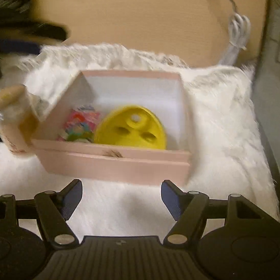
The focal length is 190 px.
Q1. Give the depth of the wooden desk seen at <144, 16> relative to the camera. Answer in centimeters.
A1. 34.0

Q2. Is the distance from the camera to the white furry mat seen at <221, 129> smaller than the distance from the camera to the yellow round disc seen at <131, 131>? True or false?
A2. False.

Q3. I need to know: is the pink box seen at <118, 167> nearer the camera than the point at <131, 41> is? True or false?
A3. True.

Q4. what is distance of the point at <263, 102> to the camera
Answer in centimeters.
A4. 27.9

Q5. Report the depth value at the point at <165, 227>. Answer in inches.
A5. 8.2

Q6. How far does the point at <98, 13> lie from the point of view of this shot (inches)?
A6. 13.5

